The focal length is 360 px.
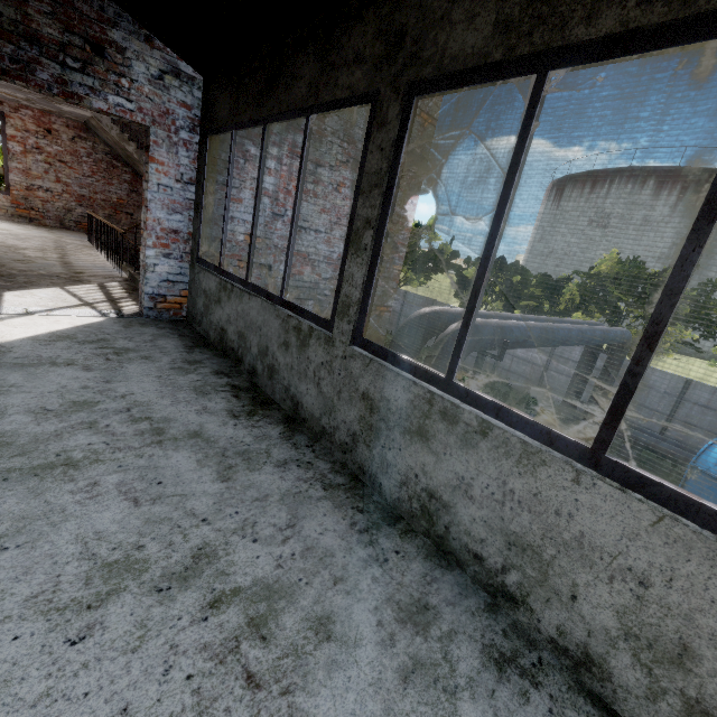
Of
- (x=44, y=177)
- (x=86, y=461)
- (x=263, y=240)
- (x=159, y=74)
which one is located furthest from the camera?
(x=44, y=177)

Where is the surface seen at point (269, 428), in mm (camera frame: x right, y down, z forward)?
(-683, 537, 2748)

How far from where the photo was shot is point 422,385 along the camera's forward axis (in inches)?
77.8

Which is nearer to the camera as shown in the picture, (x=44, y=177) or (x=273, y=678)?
(x=273, y=678)

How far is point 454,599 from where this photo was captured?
5.48 feet

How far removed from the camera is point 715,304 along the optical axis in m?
18.6

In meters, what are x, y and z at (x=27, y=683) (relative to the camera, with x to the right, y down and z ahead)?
(-1.00, 0.98, 1.08)

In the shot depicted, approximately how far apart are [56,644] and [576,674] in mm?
1937

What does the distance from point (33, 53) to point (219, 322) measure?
2872mm

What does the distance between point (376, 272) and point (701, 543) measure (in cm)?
187

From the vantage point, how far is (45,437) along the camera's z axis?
83.7 inches

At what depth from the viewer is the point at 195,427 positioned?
2.55m

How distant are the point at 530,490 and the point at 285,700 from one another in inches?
47.2

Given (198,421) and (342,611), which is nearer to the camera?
(342,611)

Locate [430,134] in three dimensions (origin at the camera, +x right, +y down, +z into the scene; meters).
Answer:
(1.33, -4.12, 6.61)

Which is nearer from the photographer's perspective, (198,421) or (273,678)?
(273,678)

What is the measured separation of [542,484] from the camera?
153cm

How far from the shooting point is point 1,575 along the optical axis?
1.36 m

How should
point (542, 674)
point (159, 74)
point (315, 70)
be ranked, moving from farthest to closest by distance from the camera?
point (159, 74) → point (315, 70) → point (542, 674)

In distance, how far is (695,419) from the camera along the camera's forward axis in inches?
624

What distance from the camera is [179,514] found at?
180cm

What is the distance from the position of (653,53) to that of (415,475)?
2022 mm

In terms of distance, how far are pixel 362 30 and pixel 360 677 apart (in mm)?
3293
